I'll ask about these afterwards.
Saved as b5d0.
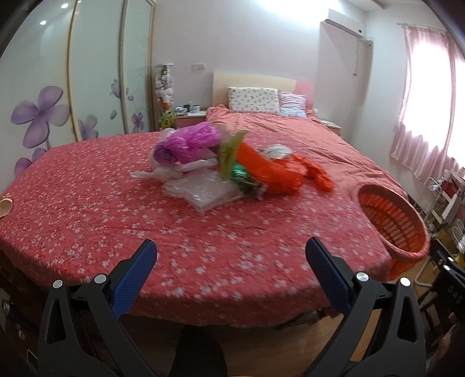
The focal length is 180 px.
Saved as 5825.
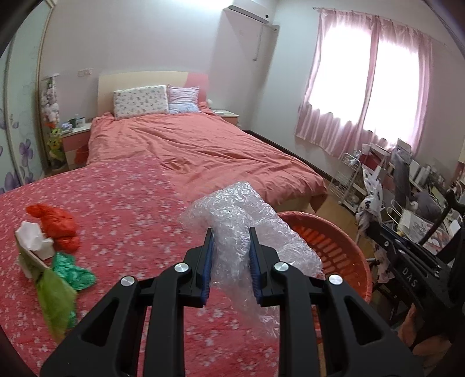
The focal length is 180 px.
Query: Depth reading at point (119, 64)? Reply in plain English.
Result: That's 1.44 m.
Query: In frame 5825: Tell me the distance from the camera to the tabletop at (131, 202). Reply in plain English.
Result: 0.31 m or so.
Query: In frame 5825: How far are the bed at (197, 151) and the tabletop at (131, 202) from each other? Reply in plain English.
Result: I'd say 0.93 m.
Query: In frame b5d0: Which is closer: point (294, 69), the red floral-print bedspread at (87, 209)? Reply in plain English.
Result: Should be the red floral-print bedspread at (87, 209).
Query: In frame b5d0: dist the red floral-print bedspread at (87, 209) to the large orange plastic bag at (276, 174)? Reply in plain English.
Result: Somewhere around 0.34 m.
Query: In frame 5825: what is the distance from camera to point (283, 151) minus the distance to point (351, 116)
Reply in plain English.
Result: 1.07 m behind.
